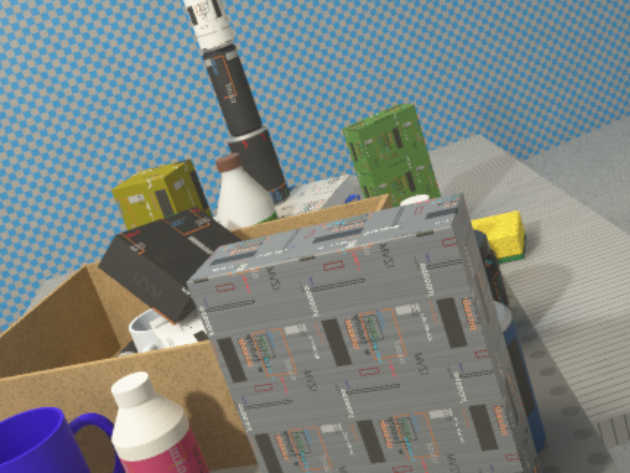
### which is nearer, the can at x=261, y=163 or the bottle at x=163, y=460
The bottle

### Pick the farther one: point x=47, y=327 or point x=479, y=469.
Point x=47, y=327

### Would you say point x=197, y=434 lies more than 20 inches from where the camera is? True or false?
True

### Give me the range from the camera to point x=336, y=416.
22.1 inches

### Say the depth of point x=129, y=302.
42.4 inches

